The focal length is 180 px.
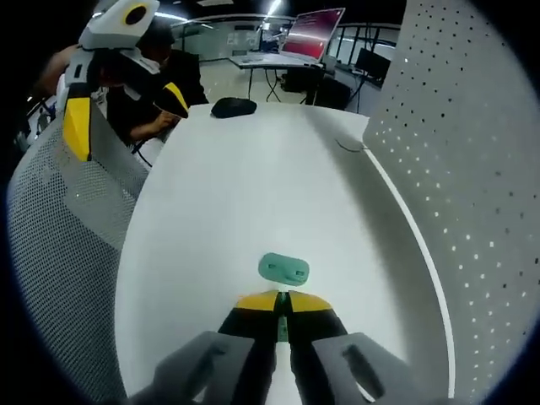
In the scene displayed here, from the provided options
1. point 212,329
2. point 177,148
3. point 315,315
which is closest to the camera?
point 315,315

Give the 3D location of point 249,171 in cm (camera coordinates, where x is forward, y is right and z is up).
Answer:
(23.5, -4.2, 4.8)

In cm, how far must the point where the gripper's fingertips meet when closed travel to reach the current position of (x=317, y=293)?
3.9

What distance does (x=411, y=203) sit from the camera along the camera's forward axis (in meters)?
0.21

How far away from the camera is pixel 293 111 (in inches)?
15.51

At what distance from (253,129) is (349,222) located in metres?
0.24

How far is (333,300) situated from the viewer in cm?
14.5

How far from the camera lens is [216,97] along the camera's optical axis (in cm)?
247.2

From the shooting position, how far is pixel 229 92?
264.4 centimetres

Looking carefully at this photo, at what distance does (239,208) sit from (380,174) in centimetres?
24.5

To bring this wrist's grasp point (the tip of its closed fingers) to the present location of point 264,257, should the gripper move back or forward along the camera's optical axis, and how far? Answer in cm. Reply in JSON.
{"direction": "forward", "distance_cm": 3.2}

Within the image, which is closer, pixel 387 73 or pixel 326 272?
pixel 326 272

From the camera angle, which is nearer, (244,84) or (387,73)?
(387,73)

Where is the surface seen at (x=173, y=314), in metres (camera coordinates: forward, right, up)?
(0.115, -0.095, -0.095)

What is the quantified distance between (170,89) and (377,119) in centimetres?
32.4

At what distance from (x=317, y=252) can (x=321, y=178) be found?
4.47 inches

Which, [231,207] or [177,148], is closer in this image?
[231,207]

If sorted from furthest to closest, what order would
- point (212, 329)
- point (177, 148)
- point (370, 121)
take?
point (370, 121), point (177, 148), point (212, 329)

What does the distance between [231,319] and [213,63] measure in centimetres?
666.4

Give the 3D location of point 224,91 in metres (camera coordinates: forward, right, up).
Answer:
(2.663, -1.028, 2.128)

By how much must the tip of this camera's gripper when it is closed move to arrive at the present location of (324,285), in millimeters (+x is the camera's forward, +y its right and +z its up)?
(26, 30, -18)

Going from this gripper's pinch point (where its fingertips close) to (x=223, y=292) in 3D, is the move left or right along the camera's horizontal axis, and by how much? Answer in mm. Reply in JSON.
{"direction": "left", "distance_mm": 62}

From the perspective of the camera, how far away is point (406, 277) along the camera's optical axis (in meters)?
0.16

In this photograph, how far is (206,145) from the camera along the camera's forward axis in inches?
10.40

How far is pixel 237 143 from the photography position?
276mm

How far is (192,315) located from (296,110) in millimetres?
451

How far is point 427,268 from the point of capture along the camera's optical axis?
0.17 m
